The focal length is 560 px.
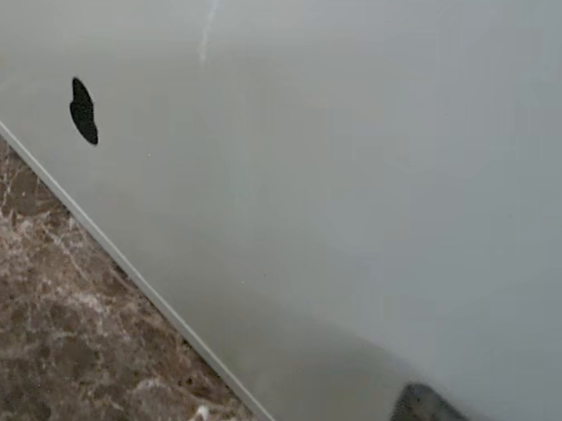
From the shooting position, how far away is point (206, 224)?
0.472 ft

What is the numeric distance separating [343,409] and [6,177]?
0.151 metres

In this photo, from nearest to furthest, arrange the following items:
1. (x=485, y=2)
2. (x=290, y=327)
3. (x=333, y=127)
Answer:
(x=485, y=2) < (x=333, y=127) < (x=290, y=327)

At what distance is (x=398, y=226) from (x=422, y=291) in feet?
0.038

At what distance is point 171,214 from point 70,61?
1.92 inches

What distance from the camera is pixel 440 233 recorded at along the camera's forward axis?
9.7 centimetres

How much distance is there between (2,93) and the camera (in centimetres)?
19.9

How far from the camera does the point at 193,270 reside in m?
0.166

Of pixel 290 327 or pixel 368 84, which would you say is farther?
pixel 290 327

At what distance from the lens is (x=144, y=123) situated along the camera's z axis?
0.136 m

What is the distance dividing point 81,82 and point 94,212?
6.1cm

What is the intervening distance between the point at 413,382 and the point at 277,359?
0.044m

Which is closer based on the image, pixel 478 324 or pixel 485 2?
pixel 485 2

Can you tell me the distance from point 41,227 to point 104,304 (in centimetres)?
3.9

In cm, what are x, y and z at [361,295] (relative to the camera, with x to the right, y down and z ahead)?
(1.3, 1.4, 11.9)

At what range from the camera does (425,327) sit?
0.367ft

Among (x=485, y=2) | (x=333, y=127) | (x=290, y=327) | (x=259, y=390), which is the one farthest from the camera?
(x=259, y=390)

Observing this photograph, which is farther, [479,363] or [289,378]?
[289,378]

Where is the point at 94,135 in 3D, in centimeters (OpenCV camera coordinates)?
(-5.5, -2.0, 16.1)

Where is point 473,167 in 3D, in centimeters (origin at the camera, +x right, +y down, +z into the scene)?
(2.4, -0.6, 8.6)

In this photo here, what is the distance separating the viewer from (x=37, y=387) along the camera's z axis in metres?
0.181

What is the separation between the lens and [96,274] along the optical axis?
20.5 cm

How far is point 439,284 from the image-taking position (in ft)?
0.339
